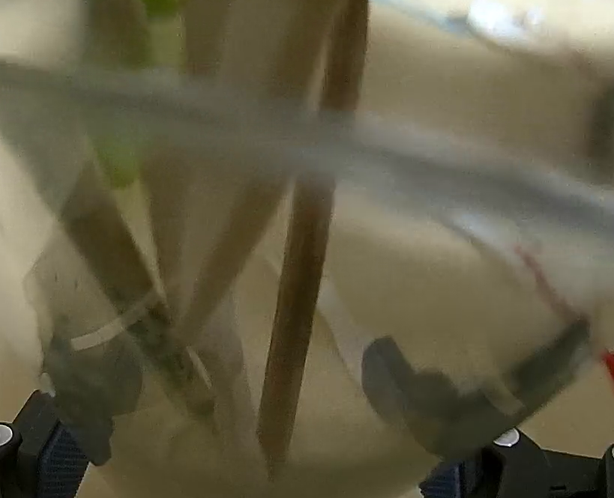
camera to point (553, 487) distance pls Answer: 6.9 cm
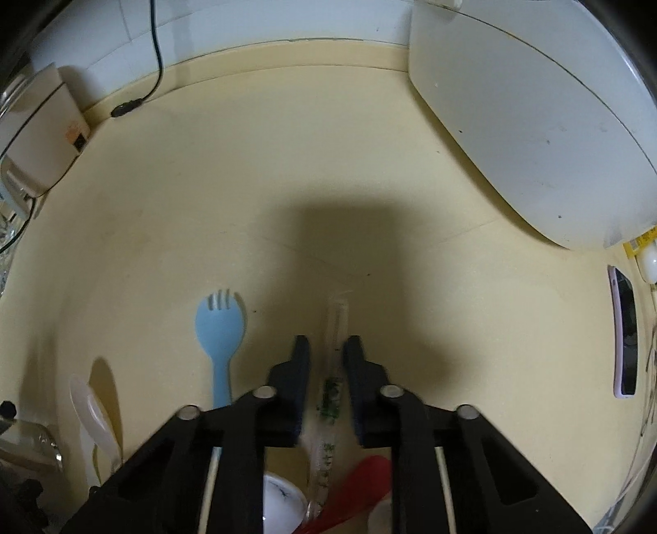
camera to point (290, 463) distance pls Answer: 10.5 cm
